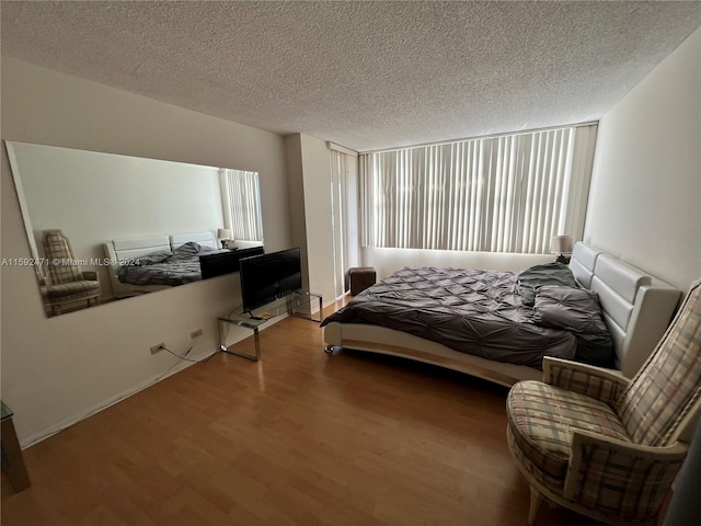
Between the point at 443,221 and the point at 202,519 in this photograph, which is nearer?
the point at 202,519

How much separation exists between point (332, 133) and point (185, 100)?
1.73m

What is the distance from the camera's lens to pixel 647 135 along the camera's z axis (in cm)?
210

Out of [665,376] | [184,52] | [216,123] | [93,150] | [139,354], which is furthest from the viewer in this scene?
[216,123]

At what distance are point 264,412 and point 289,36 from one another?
2494 mm

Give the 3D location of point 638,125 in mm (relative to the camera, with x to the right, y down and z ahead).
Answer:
(2367, -1132, 2283)

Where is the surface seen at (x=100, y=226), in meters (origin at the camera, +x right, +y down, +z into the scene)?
(-1.88, -0.28, 2.09)

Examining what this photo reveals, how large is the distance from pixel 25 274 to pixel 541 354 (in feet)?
11.6

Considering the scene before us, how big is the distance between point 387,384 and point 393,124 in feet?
9.33

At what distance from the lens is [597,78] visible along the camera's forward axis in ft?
7.23

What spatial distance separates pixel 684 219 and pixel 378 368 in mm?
2355

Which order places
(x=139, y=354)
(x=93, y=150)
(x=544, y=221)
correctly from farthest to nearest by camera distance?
(x=544, y=221)
(x=139, y=354)
(x=93, y=150)

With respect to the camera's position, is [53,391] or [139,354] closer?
[53,391]

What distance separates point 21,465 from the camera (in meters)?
1.55

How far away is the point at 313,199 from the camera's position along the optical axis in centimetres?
390

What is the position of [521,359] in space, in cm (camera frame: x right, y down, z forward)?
(127, 72, 206)

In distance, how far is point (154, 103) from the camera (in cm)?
236

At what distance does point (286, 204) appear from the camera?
3805 mm

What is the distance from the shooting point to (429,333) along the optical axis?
95.0 inches

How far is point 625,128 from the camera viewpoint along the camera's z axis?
2.51m

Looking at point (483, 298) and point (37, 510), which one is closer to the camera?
point (37, 510)

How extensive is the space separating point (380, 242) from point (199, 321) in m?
3.28

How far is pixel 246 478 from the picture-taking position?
1590mm
